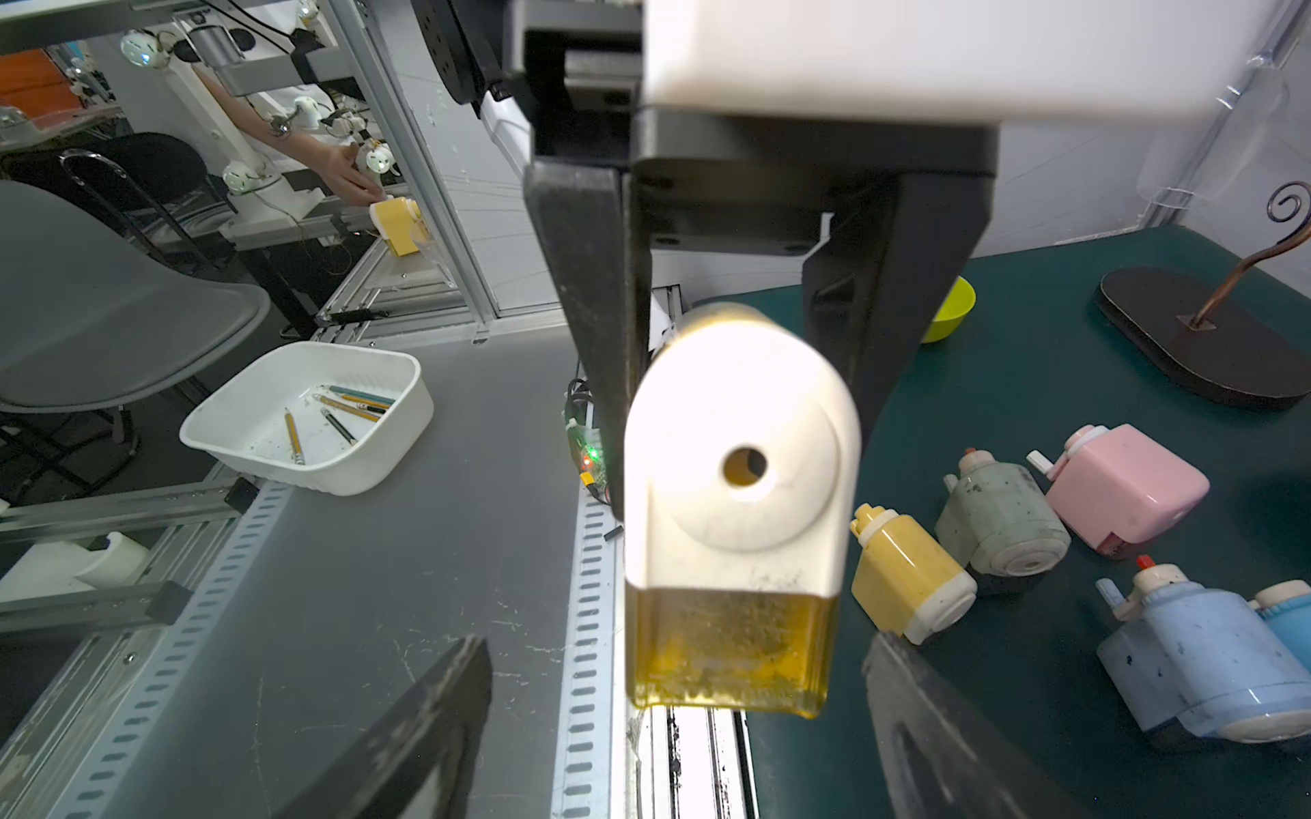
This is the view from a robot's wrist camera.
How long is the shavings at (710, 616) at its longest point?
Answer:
45 mm
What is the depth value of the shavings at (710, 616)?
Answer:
97 mm
